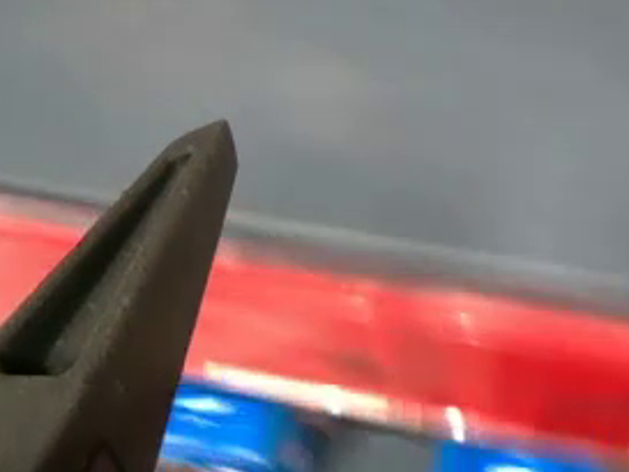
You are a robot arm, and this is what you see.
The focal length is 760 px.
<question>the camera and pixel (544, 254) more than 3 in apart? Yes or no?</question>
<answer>yes</answer>
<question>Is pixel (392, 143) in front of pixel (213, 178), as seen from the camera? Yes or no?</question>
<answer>no</answer>
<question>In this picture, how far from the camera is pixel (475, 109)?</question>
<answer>about 8.6 in</answer>
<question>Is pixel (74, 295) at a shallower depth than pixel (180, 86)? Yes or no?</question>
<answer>yes</answer>
